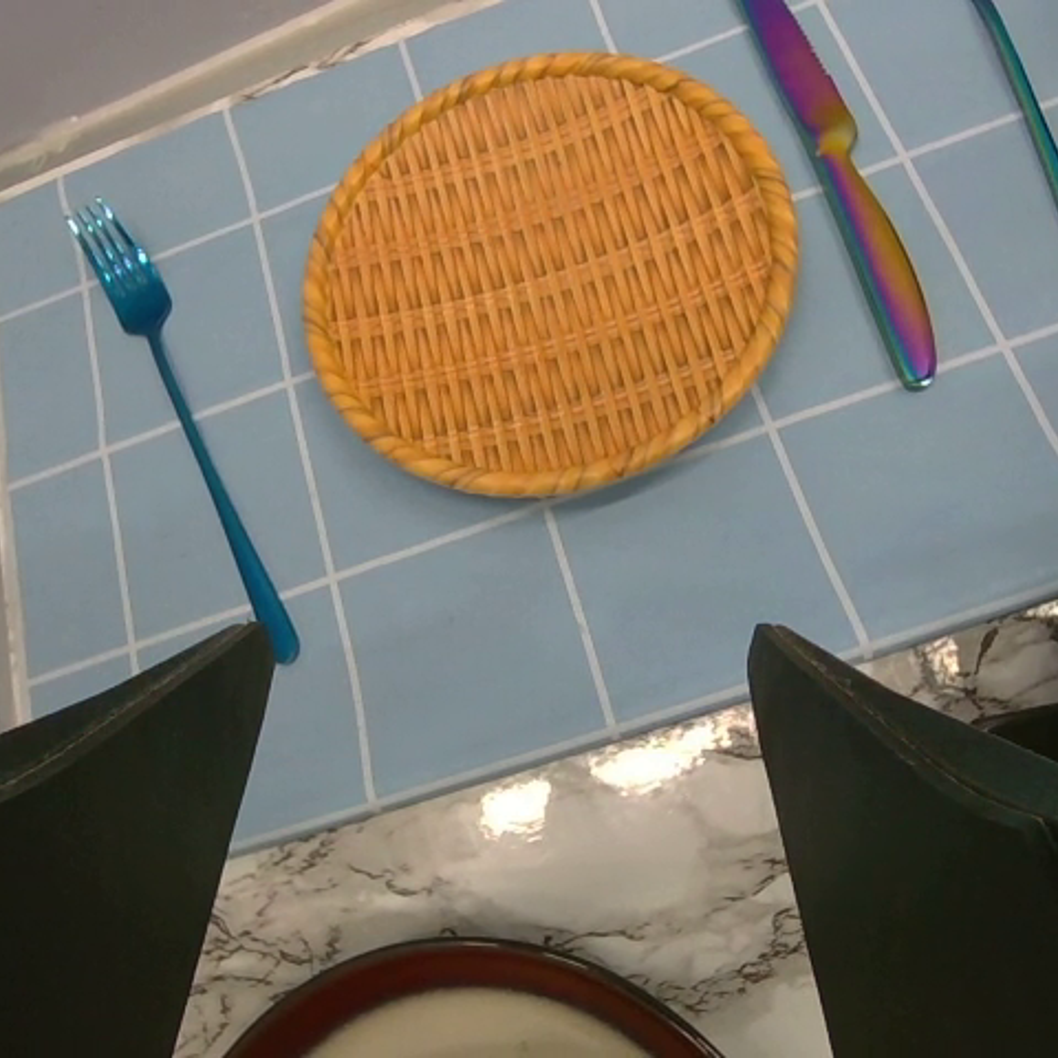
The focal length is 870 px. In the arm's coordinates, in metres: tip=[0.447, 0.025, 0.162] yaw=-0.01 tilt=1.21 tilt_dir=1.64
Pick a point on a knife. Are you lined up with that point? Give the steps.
Knife: pixel (810, 93)
Spot straight below the gripper: (611, 734)
Offset right in the picture ≈ 0.085 m
Offset up in the picture ≈ 0.234 m
Picture right, in the arm's axes = (cos(yaw), sin(yaw)) = (cos(-0.01), sin(-0.01)) = (1.000, -0.010)
Picture up, in the arm's axes = (-sin(yaw), cos(yaw)) = (0.010, 1.000)
Move = offset right × picture right + offset up × picture up = 0.085 × (1.000, -0.010) + 0.234 × (0.010, 1.000) = (0.087, 0.233) m
New position = tip + move = (0.447, 0.025) + (0.087, 0.233) = (0.534, 0.258) m
Length of the move = √(0.087² + 0.233²) = 0.249 m
Lined up (within 0.02 m)? 0.249 ≥ 0.02, so no
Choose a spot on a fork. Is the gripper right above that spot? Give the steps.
Fork: pixel (128, 276)
Spot straight below the gripper: (611, 734)
Offset right in the picture ≈ -0.192 m
Offset up in the picture ≈ 0.187 m
Picture right, in the arm's axes = (cos(yaw), sin(yaw)) = (cos(-0.01), sin(-0.01)) = (1.000, -0.010)
Picture up, in the arm's axes = (-sin(yaw), cos(yaw)) = (0.010, 1.000)
Move = offset right × picture right + offset up × picture up = -0.192 × (1.000, -0.010) + 0.187 × (0.010, 1.000) = (-0.190, 0.189) m
New position = tip + move = (0.447, 0.025) + (-0.190, 0.189) = (0.257, 0.214) m
Length of the move = √((-0.190)² + 0.189²) = 0.268 m
Lined up (within 0.02 m)? 0.268 ≥ 0.02, so no
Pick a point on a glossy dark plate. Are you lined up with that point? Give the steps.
Glossy dark plate: pixel (402, 970)
Spot straight below the gripper: (611, 734)
Offset right in the picture ≈ -0.062 m
Offset up in the picture ≈ -0.069 m
Picture right, in the arm's axes = (cos(yaw), sin(yaw)) = (cos(-0.01), sin(-0.01)) = (1.000, -0.010)
Picture up, in the arm's axes = (-sin(yaw), cos(yaw)) = (0.010, 1.000)
Move = offset right × picture right + offset up × picture up = -0.062 × (1.000, -0.010) + (-0.069) × (0.010, 1.000) = (-0.063, -0.068) m
New position = tip + move = (0.447, 0.025) + (-0.063, -0.068) = (0.384, -0.043) m
Length of the move = √((-0.063)² + (-0.068)²) = 0.093 m
Lined up (within 0.02 m)? 0.093 ≥ 0.02, so no
